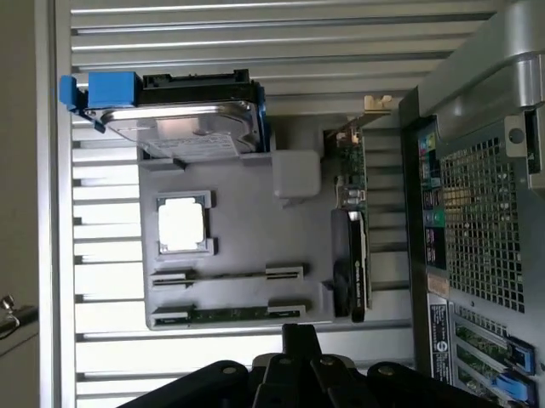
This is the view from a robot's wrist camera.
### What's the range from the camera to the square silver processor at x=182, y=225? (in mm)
It's 325 mm away.

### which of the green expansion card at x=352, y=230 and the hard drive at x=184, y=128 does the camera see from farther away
The green expansion card, it's more distant.

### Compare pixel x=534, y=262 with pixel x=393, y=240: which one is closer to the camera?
Pixel x=534, y=262 is nearer the lens.

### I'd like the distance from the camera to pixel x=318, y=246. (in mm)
Depth: 337 mm.

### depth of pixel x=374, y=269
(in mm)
Roughly 343 mm from the viewpoint.

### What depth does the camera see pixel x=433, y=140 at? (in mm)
Pixel x=433, y=140 sits about 301 mm away.

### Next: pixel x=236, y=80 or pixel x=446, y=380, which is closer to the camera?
Looks like pixel x=236, y=80.

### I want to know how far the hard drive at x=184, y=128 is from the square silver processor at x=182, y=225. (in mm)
127 mm or so.

